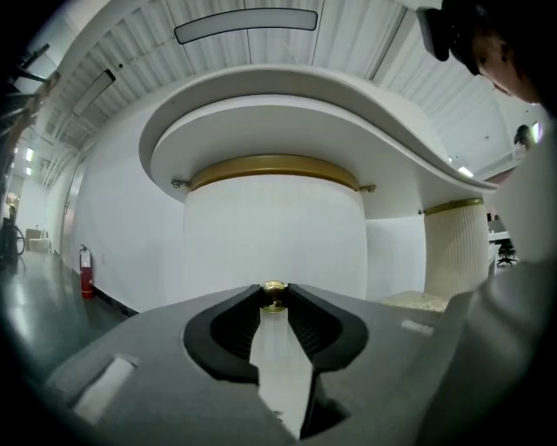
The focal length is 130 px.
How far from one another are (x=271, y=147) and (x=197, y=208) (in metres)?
0.11

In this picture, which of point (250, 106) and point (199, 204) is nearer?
point (250, 106)

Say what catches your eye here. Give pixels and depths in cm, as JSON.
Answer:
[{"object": "curved white drawer", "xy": [274, 231], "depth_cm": 12.3}]

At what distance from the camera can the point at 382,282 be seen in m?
0.62

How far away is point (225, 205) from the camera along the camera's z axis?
13.1cm

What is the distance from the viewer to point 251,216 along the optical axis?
4.92 inches

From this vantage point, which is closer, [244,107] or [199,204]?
[244,107]

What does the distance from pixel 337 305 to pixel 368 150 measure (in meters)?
0.16

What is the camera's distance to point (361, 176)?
180 mm

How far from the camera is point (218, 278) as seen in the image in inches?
4.71

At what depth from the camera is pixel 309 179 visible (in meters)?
0.14

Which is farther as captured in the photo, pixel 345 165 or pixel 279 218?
pixel 345 165

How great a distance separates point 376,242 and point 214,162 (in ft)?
2.79

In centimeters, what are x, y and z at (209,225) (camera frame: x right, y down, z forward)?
(-7.3, 0.5, 13.2)

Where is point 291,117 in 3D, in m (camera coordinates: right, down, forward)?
(0.012, -0.086, 0.092)

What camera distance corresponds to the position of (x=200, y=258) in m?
0.13

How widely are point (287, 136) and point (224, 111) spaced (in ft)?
0.20

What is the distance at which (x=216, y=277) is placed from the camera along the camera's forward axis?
4.69 inches
